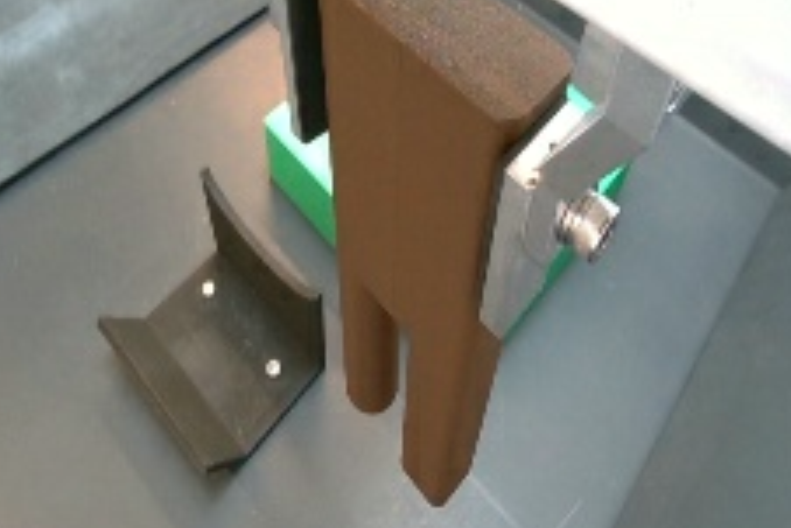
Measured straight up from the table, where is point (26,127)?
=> Its height is 0.8 inches.
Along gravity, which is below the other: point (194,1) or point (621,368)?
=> Point (621,368) is lower.
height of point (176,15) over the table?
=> It's 1.0 inches up.
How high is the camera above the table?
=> The camera is at 14.4 inches.
